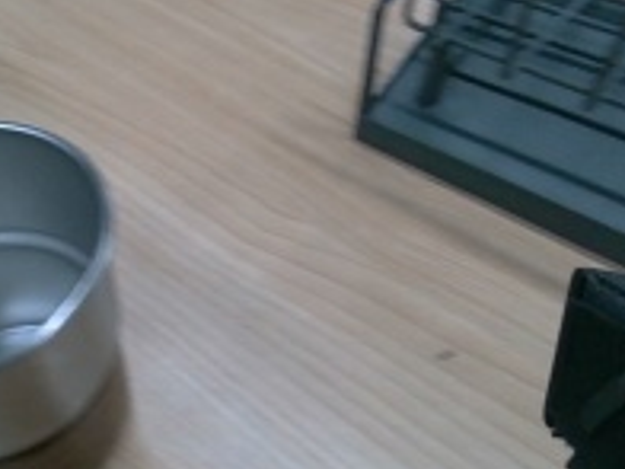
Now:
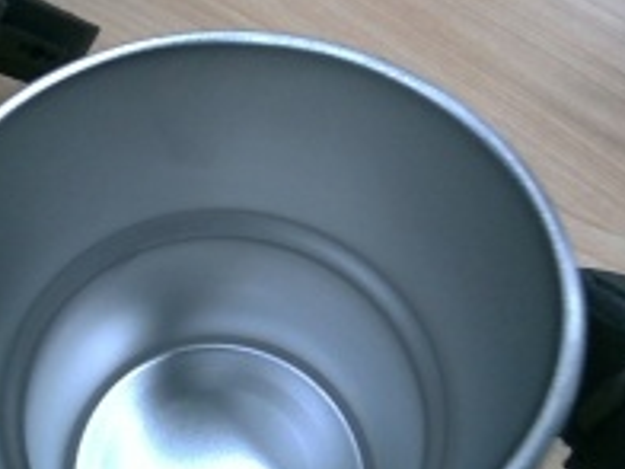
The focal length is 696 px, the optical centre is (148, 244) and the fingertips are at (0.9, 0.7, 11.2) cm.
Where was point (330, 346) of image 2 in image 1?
[81, 315]
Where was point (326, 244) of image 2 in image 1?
[66, 245]
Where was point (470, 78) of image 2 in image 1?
[220, 123]
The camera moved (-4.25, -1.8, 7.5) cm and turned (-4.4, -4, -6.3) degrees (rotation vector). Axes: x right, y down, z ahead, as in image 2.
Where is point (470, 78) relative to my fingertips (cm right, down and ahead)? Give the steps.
Same point in image 1: (220, 123)
Lens distortion: small
Without the rotation = (220, 123) rotated by (4.4, 4, 6.3) degrees = (287, 77)
Disparity in x = 287 - 470 = -183 px
Pixels from centre = 287 - 148 = 139 px
Depth = (focal length * move right - pixels from centre * move ahead) / disparity = (696 * (-4.25) - 139 * 7.5) / (-183) = (-2958 - 1042.5) / (-183) = -4000.5 / (-183) = 21.9 cm
Right of the camera = (x - centre x) * depth / focal length = (470 - 148) * 21.9 / 696 = 10.1 cm
Down from the camera = (y - centre y) * depth / focal length = (78 - 244) * 21.9 / 696 = -5.2 cm
Offset = (right, down, depth) - fingertips = (10.1, -5.2, 21.9) - (0.9, 0.7, 11.2) = (9.2, -5.9, 10.7) cm
Between the fingers? no
